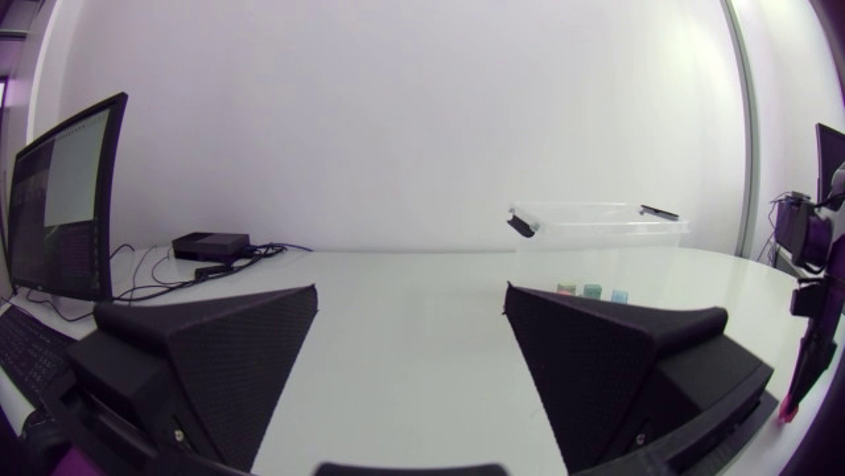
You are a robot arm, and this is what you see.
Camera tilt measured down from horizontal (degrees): 15
